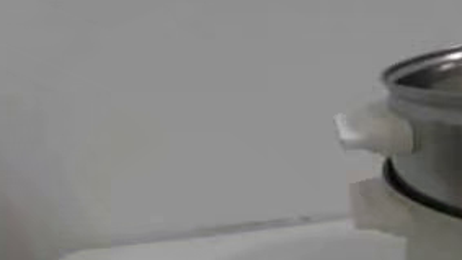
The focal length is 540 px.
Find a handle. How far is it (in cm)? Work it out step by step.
Position in the image: (373, 130)
Edge pixels: (339, 136), (410, 124)
Apparent size = sqrt((410 - 339)**2 + (136 - 124)**2) = 72 px
Actual size ~ 4.4 cm
Distance from the camera = focal length * actual size / apparent size = 540 * 4.4 / 72 = 33.0 cm
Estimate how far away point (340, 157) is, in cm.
68.9
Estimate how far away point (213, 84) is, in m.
0.676
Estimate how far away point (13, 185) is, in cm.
74.3
